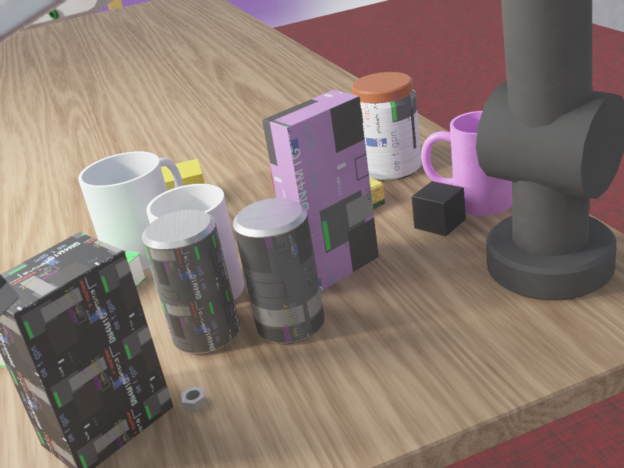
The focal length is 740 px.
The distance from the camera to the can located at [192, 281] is sixty-five centimetres.
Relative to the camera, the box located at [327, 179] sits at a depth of seventy-one centimetres.
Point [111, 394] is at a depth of fifty-eight centimetres.
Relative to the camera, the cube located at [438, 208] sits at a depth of eighty centimetres.
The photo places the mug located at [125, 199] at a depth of eighty centimetres.
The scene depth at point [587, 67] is sixty centimetres.
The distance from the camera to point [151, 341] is sixty centimetres.
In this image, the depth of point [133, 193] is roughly eighty centimetres.
